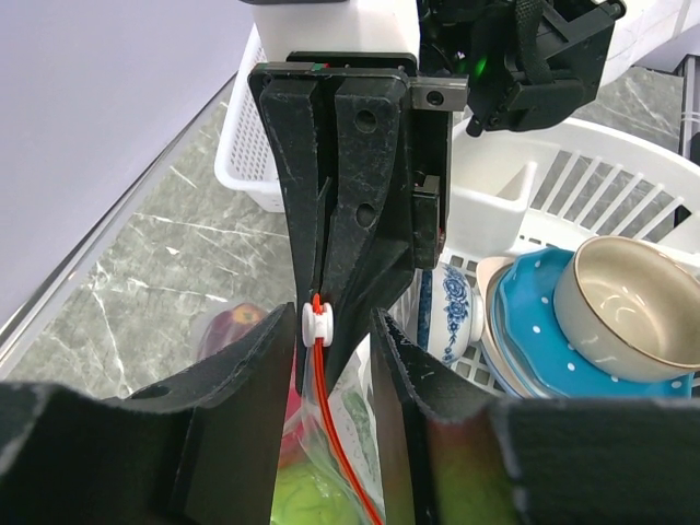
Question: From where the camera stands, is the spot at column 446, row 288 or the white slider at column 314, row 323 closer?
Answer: the white slider at column 314, row 323

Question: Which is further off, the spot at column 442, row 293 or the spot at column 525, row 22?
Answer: the spot at column 442, row 293

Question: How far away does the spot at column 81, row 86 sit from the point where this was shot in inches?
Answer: about 20.4 inches

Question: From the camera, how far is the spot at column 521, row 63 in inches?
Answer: about 8.6 inches

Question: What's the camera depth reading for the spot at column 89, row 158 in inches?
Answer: about 22.4 inches

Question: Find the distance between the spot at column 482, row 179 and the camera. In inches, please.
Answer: about 20.2 inches

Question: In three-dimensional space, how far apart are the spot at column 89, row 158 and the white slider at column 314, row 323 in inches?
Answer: about 21.8 inches

